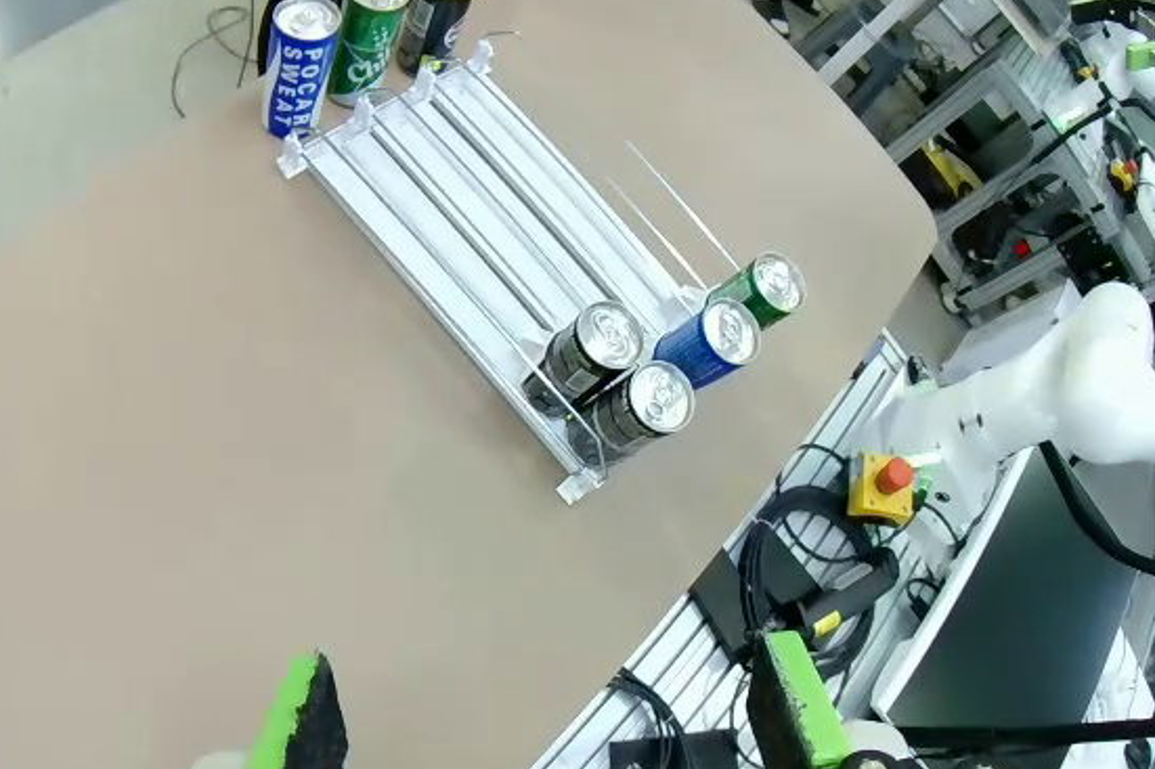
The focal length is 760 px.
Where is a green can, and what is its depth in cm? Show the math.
Location: (770, 286)
Edge pixels: (742, 270), (779, 319)
Apparent span = √((779 − 742)² + (319 − 270)²) = 61 px
True span ≈ 4.7 cm
Depth = focal length × true span ÷ apparent span = 760 × 4.7 ÷ 61 = 58.6 cm
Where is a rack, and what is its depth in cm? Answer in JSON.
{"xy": [472, 202], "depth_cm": 64.5}
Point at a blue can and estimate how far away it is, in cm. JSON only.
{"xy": [304, 28], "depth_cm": 49.8}
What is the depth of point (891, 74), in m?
1.953
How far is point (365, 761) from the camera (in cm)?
51.5
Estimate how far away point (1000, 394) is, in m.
0.754
